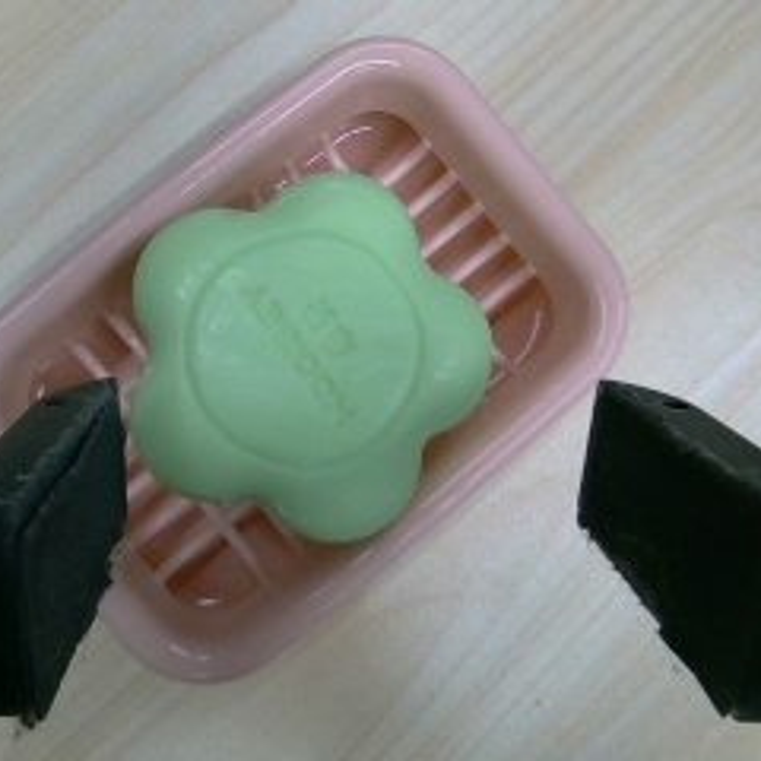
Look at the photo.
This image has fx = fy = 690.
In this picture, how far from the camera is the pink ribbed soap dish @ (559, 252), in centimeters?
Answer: 13.8
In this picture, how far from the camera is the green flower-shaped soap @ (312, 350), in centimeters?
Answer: 11.3
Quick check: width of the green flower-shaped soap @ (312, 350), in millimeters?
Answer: 62
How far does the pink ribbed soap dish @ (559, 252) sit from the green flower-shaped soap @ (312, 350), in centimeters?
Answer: 6.0
